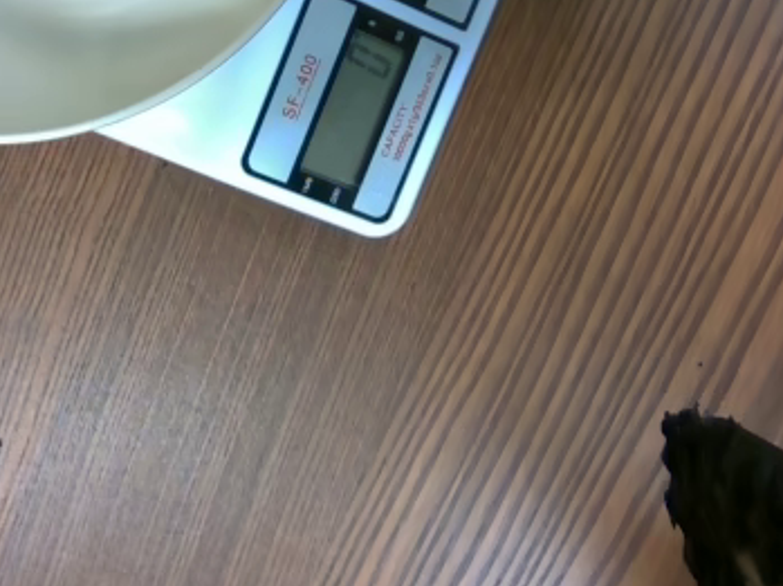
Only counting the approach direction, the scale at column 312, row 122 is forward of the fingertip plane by 164 mm.
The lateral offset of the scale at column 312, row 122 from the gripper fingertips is 12 mm left.
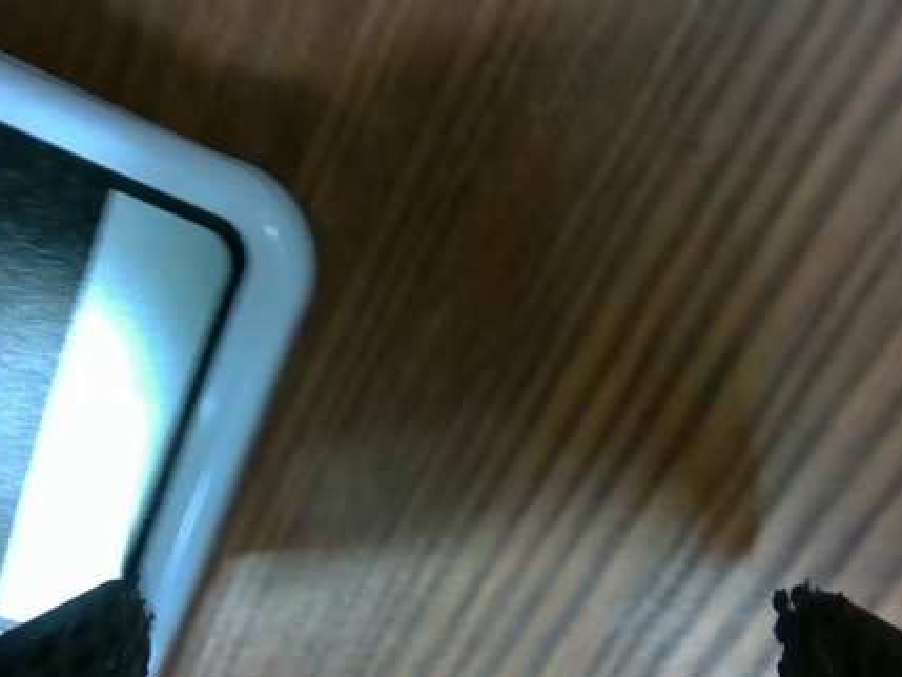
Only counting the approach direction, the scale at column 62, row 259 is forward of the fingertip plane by 7 mm.
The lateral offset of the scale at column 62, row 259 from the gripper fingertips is 48 mm left.
